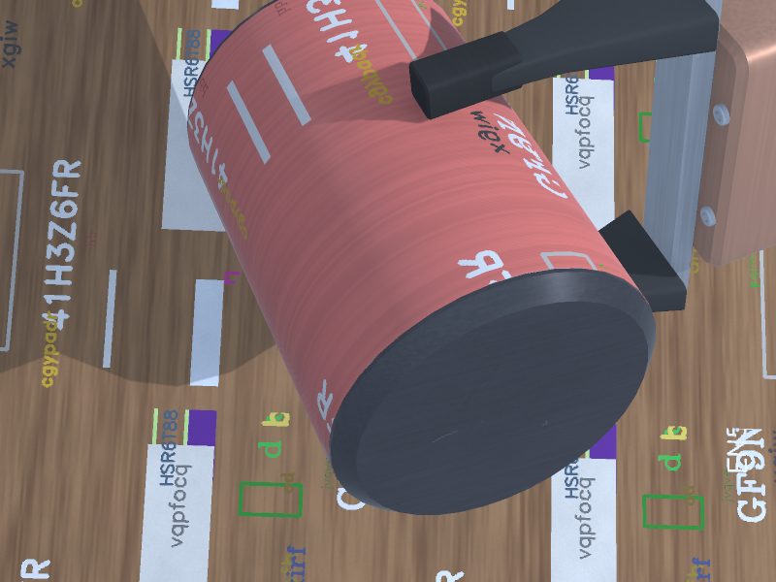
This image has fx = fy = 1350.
Estimate, in the real 3D scene, the distance from the can near (412, 259) to pixel (539, 220).
[A] 27 mm [B] 44 mm
A

Is pixel (632, 265) less than 900 mm away from where the picture was taken?
[A] Yes [B] No
A

How far apart, point to point, are pixel (313, 152) and pixel (632, 265)?
[A] 105 mm [B] 180 mm
A

Give the depth of pixel (313, 152) relative to the camera.
[A] 285 mm [B] 177 mm
A

